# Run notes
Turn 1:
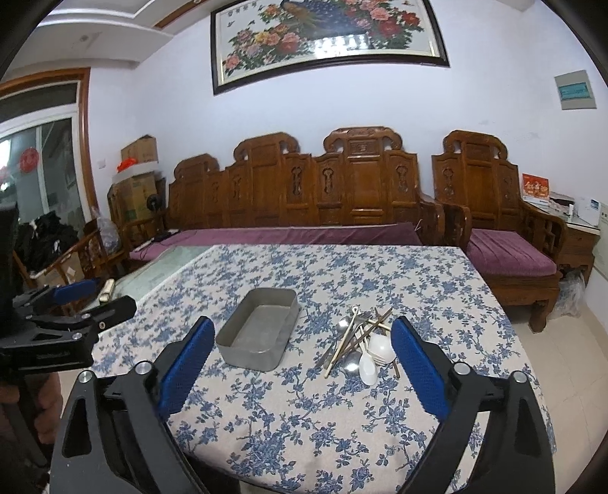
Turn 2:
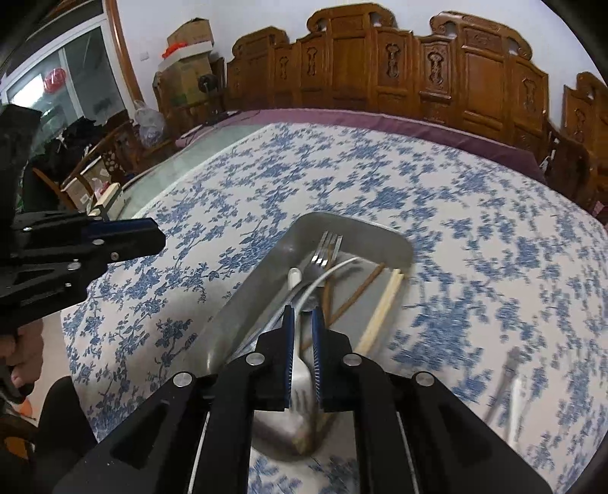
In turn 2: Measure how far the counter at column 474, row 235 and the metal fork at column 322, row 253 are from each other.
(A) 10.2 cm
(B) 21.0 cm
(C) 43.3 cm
(B) 21.0 cm
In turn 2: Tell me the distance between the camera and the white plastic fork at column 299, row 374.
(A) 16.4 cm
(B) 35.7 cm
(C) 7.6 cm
(A) 16.4 cm
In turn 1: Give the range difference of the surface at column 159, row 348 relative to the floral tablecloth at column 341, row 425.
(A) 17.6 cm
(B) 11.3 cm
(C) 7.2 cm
(A) 17.6 cm
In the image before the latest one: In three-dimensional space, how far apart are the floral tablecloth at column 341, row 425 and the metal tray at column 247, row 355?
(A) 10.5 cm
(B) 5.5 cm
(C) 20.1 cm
(C) 20.1 cm
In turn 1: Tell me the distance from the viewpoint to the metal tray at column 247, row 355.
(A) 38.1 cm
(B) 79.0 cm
(A) 38.1 cm
